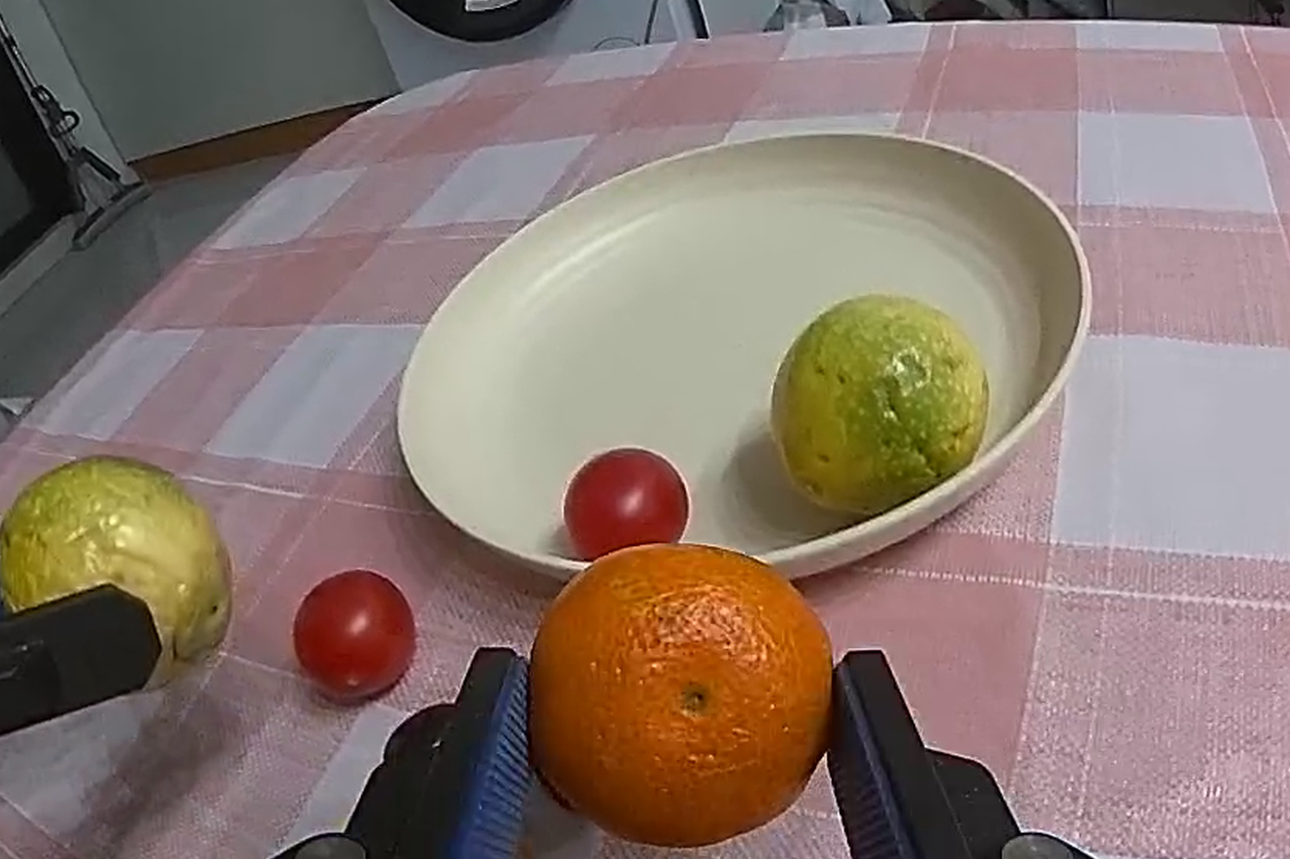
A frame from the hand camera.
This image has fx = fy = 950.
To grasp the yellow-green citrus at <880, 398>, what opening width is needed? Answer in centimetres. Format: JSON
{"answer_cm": 4.5}

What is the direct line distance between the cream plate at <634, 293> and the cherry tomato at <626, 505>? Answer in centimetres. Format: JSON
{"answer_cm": 10.7}

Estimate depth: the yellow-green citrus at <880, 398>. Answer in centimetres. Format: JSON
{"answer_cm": 17.7}

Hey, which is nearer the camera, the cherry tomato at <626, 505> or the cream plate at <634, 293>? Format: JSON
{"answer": "cherry tomato"}

